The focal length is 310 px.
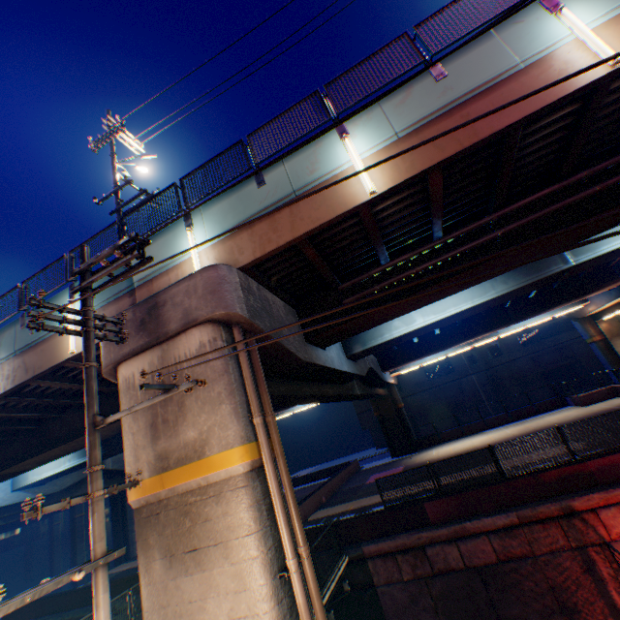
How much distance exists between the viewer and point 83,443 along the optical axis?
49.0ft

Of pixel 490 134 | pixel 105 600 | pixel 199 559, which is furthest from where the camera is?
pixel 490 134

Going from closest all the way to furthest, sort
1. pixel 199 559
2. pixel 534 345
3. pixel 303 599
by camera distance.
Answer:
pixel 303 599 → pixel 199 559 → pixel 534 345

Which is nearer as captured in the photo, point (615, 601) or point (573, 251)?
point (615, 601)

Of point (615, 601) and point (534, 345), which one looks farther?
point (534, 345)

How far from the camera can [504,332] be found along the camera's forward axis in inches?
1103

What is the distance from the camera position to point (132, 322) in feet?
26.1

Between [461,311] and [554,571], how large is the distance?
9725 millimetres

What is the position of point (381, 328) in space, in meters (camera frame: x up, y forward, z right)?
(-0.93, 15.30, 3.52)

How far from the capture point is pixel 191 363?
7.05 metres

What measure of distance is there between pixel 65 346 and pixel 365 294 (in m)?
9.83

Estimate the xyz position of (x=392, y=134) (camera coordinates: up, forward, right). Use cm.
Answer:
(420, 741, 198)

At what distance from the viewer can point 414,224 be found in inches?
360

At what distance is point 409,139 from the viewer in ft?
23.8

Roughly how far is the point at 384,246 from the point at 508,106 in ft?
21.0

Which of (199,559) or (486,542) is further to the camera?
(486,542)

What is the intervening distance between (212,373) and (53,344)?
7212 millimetres

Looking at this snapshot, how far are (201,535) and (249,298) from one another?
5079 mm

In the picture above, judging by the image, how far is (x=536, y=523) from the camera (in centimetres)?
1107

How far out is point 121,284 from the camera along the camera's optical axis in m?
9.68

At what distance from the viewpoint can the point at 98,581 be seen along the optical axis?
179 inches

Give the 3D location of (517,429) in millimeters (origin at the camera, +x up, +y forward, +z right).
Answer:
(-9872, 25578, 17145)

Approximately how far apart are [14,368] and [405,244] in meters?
14.0
